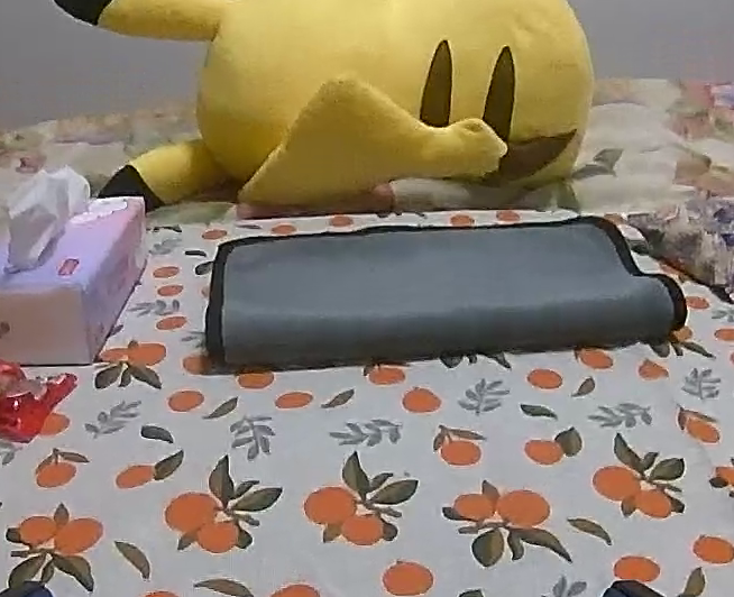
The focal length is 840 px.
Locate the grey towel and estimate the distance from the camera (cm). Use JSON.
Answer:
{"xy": [438, 292], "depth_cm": 53.7}

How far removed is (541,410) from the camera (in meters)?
0.45

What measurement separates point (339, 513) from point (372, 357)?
0.14m

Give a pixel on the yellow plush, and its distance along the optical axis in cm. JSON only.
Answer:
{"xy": [392, 80], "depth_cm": 75.8}

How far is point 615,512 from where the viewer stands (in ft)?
1.22

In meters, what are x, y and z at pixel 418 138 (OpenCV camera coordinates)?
(0.045, -0.140, 0.719)

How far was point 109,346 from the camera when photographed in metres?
0.52

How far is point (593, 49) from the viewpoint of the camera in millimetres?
1861

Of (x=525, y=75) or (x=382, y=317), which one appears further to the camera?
(x=525, y=75)

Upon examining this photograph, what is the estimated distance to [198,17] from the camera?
75.6 cm

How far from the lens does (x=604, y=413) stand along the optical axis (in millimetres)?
448

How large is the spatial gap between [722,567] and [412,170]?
1.594 feet

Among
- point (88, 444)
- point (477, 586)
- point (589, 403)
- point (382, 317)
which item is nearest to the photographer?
point (477, 586)

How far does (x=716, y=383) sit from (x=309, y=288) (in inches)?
10.56

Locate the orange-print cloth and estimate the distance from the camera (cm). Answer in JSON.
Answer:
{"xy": [327, 516], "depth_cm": 37.3}

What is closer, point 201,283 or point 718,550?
point 718,550

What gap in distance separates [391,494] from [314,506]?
3.7 cm

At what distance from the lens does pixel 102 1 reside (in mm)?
732

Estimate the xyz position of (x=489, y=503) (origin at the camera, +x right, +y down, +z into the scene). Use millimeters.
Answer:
(58, 95, 379)

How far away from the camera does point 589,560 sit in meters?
0.34
